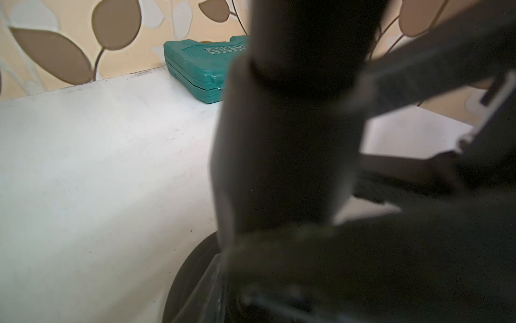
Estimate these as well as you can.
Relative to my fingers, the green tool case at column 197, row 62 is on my left.
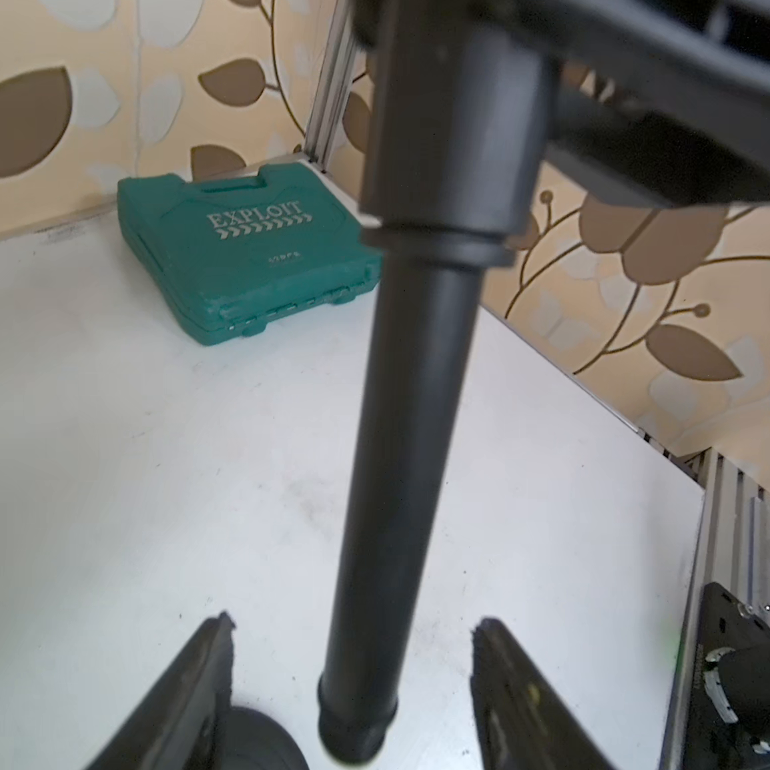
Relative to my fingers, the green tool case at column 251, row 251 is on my left.
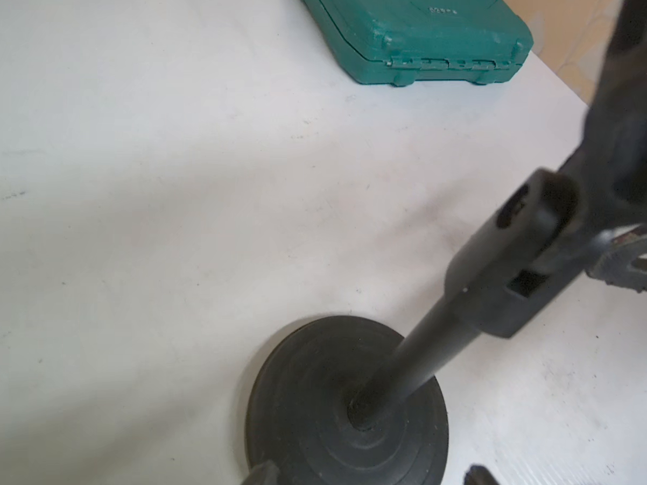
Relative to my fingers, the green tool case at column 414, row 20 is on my right.
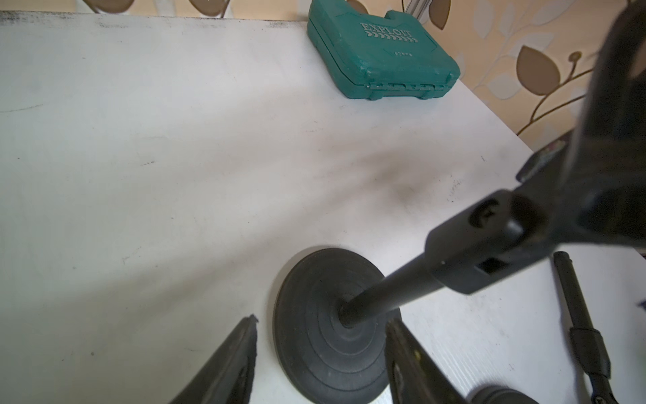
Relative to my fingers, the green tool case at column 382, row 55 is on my right.
